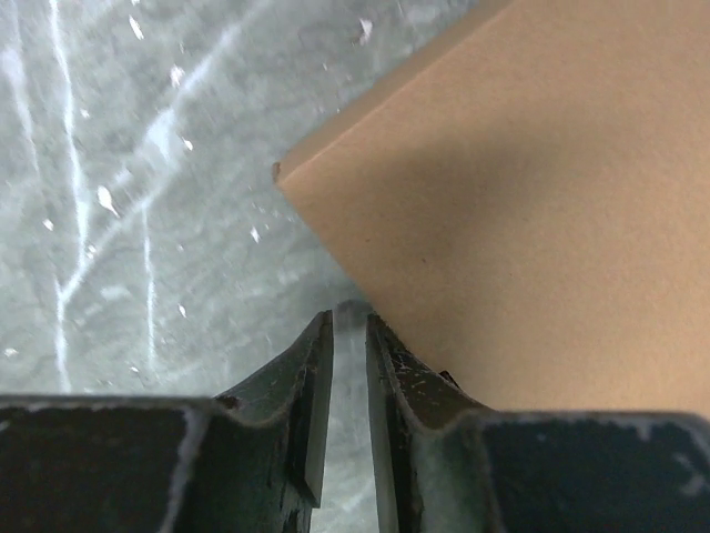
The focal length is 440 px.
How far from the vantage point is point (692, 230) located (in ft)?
0.42

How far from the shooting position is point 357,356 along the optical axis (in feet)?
0.57

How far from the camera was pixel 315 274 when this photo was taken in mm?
160

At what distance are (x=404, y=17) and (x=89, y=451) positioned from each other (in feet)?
0.48

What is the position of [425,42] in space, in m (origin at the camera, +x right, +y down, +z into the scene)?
(0.023, -0.073, 0.139)

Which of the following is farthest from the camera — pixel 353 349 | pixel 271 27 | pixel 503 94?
pixel 353 349

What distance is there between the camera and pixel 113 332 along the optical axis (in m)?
0.15

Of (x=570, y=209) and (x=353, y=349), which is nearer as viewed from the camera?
(x=570, y=209)

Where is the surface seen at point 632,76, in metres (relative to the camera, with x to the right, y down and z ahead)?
(0.072, -0.050, 0.111)

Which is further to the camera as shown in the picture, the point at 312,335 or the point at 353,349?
the point at 353,349

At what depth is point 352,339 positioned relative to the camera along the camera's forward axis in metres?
0.17

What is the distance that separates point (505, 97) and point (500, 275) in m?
0.05

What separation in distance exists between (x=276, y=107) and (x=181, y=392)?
11.1 cm

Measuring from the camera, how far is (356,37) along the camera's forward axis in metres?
0.14

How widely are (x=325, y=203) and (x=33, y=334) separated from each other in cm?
11.4

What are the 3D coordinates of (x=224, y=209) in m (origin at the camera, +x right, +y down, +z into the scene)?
(-0.044, -0.020, 0.147)

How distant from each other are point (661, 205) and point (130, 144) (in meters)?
0.16

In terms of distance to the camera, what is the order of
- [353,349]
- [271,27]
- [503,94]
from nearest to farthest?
[503,94] → [271,27] → [353,349]

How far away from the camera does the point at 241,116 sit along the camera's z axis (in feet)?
0.46

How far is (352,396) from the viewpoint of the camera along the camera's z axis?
18.0cm

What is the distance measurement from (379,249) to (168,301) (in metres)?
0.08

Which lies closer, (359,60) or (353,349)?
(359,60)

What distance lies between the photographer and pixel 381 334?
5.10 inches
